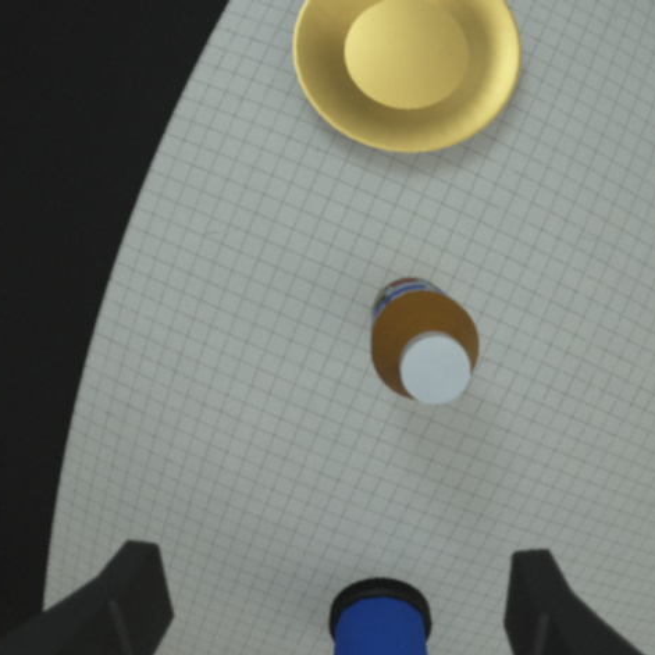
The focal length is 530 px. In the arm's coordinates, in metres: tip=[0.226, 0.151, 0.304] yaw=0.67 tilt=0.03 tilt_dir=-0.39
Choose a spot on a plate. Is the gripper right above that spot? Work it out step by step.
Plate: at (408, 67)
Going straight down, the gripper lands at: (361, 334)
Offset right in the image ≈ 0.031 m
Offset up in the image ≈ 0.194 m
Image right, in the arm's axes = (cos(yaw), sin(yaw)) = (cos(0.67), sin(0.67)) = (0.784, 0.621)
Image up, in the arm's axes = (-sin(yaw), cos(yaw)) = (-0.621, 0.784)
Move = offset right × image right + offset up × image up = 0.031 × (0.784, 0.621) + 0.194 × (-0.621, 0.784) = (-0.096, 0.171) m
New position = tip + move = (0.226, 0.151) + (-0.096, 0.171) = (0.130, 0.322) m
Distance to move = √((-0.096)² + 0.171²) = 0.196 m
Lined up (within 0.02 m)? 0.196 ≥ 0.02, so no
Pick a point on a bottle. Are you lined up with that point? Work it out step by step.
Bottle: at (429, 353)
Going straight down, the gripper lands at: (361, 334)
Offset right in the image ≈ 0.032 m
Offset up in the image ≈ 0.021 m (as if seen from straight overhead; perspective puts the point's pixel below the landing spot)
Image right, in the arm's axes = (cos(yaw), sin(yaw)) = (cos(0.67), sin(0.67)) = (0.784, 0.621)
Image up, in the arm's axes = (-sin(yaw), cos(yaw)) = (-0.621, 0.784)
Move = offset right × image right + offset up × image up = 0.032 × (0.784, 0.621) + 0.021 × (-0.621, 0.784) = (0.012, 0.036) m
New position = tip + move = (0.226, 0.151) + (0.012, 0.036) = (0.238, 0.187) m
Distance to move = √(0.012² + 0.036²) = 0.038 m
Lined up (within 0.02 m)? 0.038 ≥ 0.02, so no
